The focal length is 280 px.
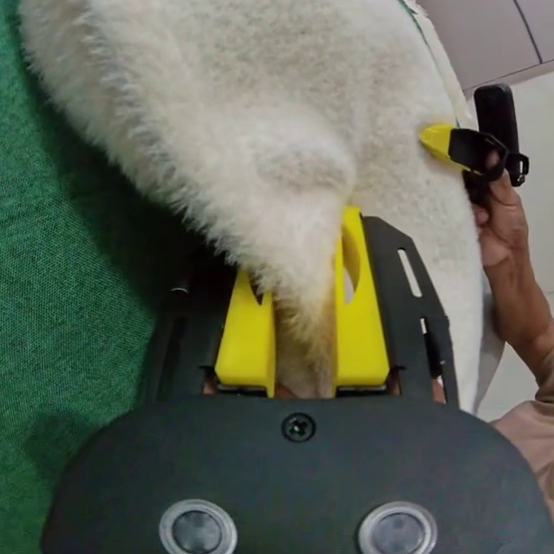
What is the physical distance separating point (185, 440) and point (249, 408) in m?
0.01

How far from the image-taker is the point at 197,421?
0.183 ft

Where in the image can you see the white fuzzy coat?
(225, 55)

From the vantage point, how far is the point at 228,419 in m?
0.06

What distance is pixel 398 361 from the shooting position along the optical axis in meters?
0.07

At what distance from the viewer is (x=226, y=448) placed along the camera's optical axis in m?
0.05

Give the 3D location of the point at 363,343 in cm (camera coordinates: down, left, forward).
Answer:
(1.9, -2.3, 7.3)

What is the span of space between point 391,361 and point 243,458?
0.141 ft

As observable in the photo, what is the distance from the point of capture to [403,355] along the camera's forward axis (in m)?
0.07

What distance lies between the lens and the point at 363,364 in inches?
2.74

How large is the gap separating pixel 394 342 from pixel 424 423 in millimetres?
26

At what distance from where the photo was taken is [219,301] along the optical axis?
86mm

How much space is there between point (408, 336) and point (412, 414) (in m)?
0.03

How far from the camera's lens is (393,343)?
0.237ft

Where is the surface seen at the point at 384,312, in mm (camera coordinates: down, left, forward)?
(11, -31, 79)
